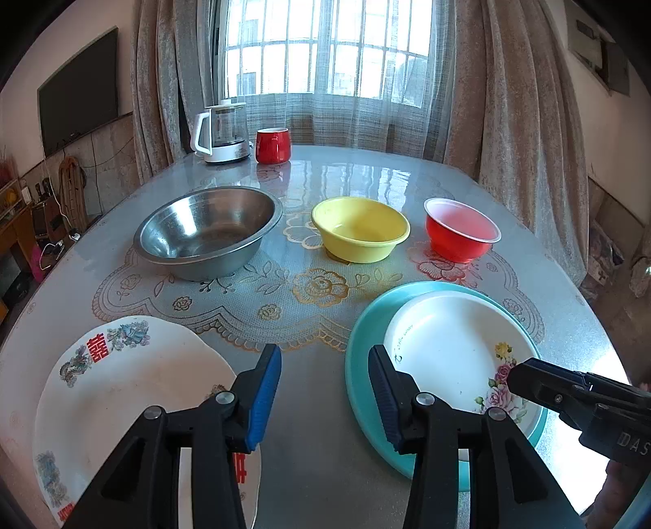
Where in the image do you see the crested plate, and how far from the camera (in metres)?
[134,399], 0.135 metres

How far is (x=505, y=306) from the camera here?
9.65 inches

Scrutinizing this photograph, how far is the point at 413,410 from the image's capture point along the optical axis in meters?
0.074

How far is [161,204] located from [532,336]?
630mm

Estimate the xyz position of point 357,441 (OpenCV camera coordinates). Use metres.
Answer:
(0.023, 0.107, 0.143)

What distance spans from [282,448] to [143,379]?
118mm

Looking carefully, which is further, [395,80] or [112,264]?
[395,80]

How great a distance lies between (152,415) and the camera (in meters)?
0.062

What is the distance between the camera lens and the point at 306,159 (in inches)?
24.00

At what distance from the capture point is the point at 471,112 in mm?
681

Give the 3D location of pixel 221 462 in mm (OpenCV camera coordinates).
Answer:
(-27, 47, 49)

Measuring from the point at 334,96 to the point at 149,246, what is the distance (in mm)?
995

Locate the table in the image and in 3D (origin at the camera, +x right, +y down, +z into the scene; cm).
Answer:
[317, 468], at (-0.4, 11.8, 12.8)

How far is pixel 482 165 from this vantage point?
2.595ft

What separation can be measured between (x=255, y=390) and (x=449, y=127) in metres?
1.105

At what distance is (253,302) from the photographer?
232 millimetres

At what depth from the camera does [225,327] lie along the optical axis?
20.7 cm

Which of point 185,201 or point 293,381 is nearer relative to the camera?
point 293,381

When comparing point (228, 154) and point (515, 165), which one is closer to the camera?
point (228, 154)
